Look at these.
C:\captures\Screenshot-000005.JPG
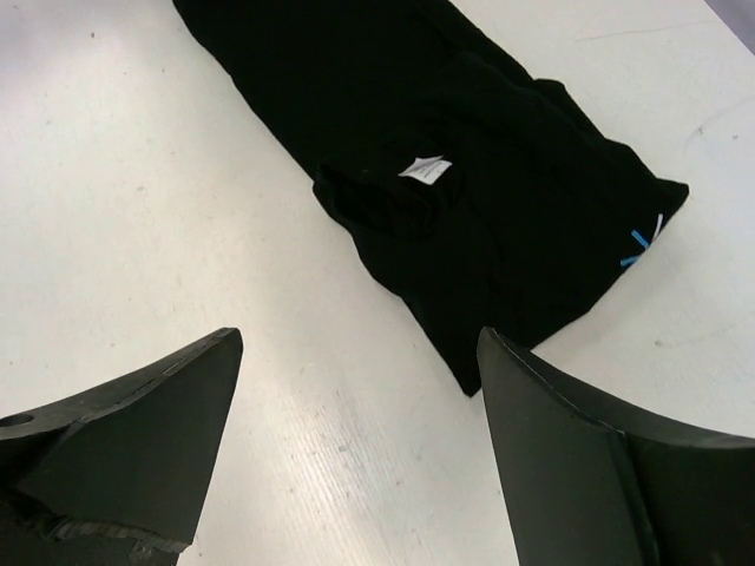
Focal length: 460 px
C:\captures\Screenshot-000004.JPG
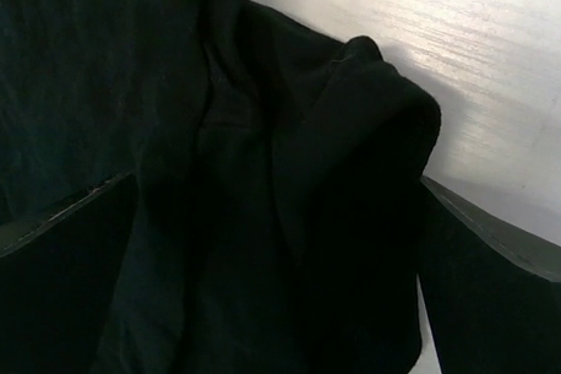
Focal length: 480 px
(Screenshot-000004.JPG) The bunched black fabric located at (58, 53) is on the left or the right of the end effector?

It's left for the bunched black fabric located at (58, 53).

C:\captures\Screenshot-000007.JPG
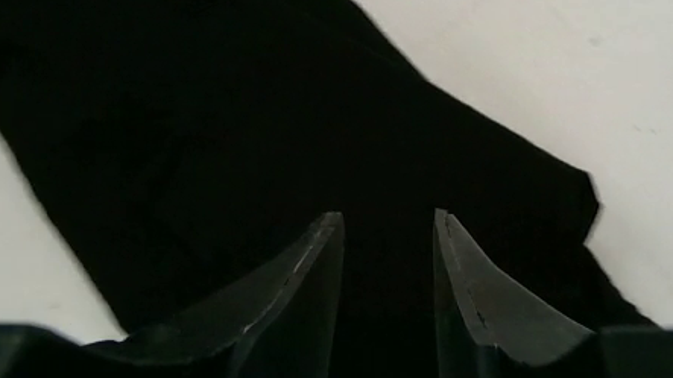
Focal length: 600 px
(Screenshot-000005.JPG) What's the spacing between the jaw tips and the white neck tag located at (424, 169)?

Looks like 219 millimeters.

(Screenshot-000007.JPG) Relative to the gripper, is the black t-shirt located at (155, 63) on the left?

Yes

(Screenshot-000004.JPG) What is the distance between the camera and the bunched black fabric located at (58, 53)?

Around 159 millimeters.

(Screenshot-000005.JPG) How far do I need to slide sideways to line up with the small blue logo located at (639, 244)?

That's 174 millimeters right.

